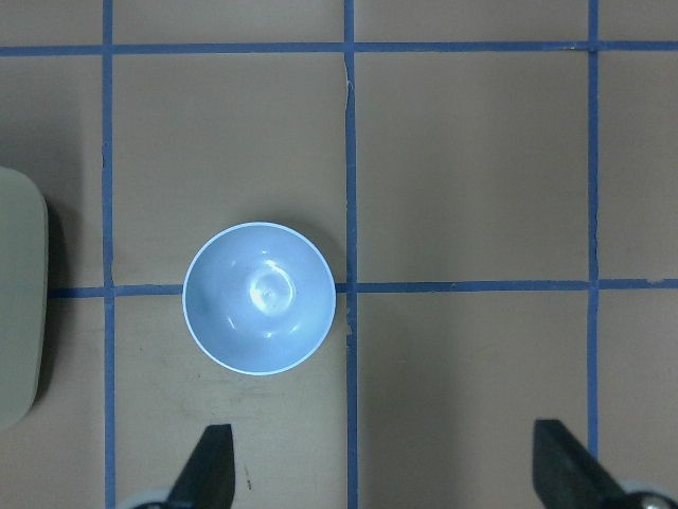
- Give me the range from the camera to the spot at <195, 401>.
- 48.5 cm
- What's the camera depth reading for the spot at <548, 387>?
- 49.1 cm
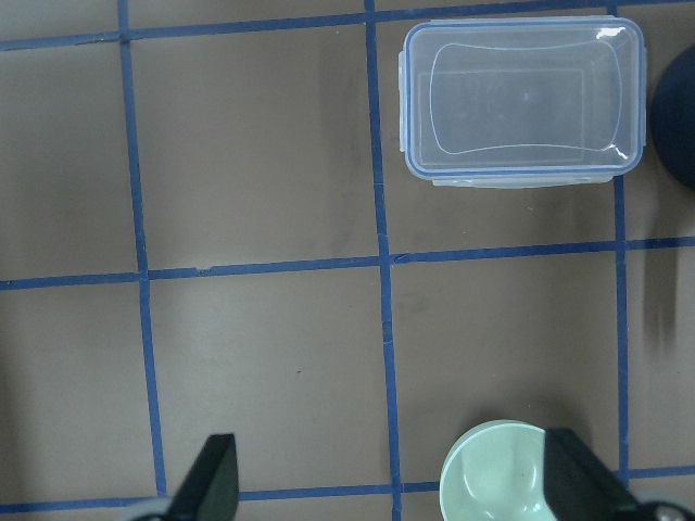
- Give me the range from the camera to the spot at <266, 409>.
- 51.7 cm
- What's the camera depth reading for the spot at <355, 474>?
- 52.2 cm
